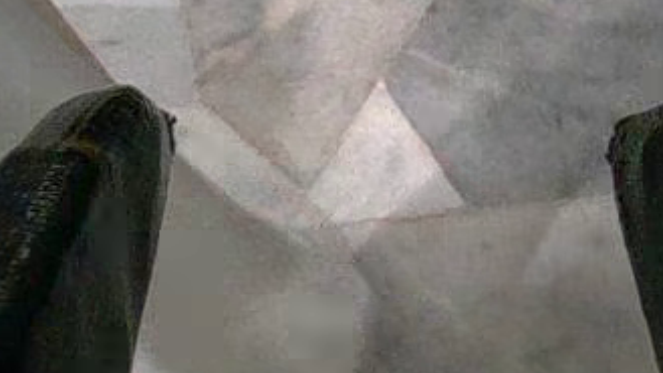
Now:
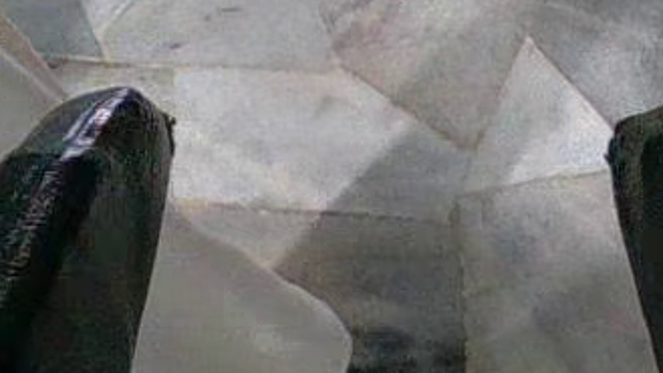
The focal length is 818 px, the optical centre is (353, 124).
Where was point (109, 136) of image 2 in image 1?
on the gripper
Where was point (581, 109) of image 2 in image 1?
[419, 155]
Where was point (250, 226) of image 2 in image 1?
hidden
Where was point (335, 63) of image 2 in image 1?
[195, 97]
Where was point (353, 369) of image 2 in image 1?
out of view
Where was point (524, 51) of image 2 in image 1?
[375, 96]
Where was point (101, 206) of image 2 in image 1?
on the gripper
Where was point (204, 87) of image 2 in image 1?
hidden
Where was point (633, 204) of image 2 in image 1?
on the gripper
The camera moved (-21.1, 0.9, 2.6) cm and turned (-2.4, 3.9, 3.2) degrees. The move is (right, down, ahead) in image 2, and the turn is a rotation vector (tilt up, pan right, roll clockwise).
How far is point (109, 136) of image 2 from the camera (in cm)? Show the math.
Same point in image 1: it moves with the camera, so can't triangulate
Depth ≈ 8.3 cm
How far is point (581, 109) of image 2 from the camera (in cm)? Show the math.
Same point in image 1: (419, 155)
Lens distortion: small
Without the rotation = (419, 155) rotated by (2.4, -3.9, -3.2) degrees = (364, 119)
Disparity in x = 364 − 581 = -217 px
Pixels from centre = 364 − 353 = 11 px
Depth = (focal length × move right − pixels from centre × move ahead) / disparity = (818 × (-21.1) − 11 × 2.6) / (-217) = (-17259.8 − 28.6) / (-217) = -17288.4 / (-217) = 79.7 cm
